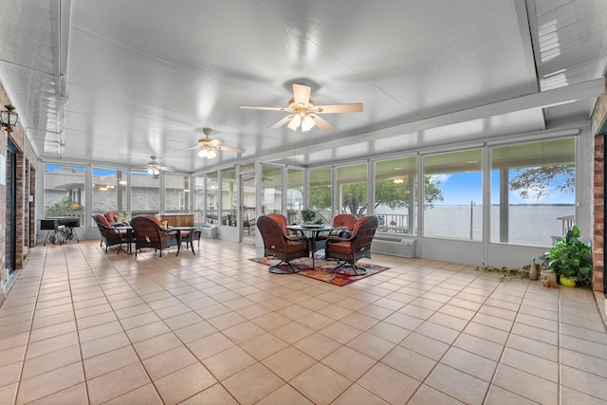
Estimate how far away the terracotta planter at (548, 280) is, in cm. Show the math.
Endpoints: (539, 278), (556, 278)
True size: about 24.0 cm
Apparent size = 556 - 539 = 17 px
Focal length: about 270 px
Distance = focal length * true size / apparent size = 270 * 24.0 / 17 = 381.2 cm
